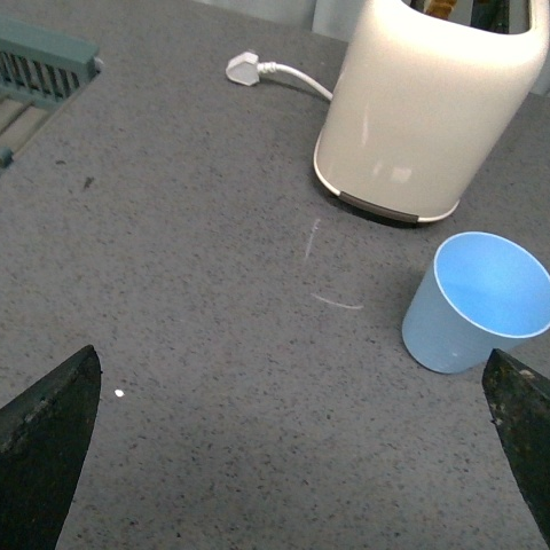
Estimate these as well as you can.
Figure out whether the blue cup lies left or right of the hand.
Right
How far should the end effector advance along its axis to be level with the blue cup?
Approx. 203mm
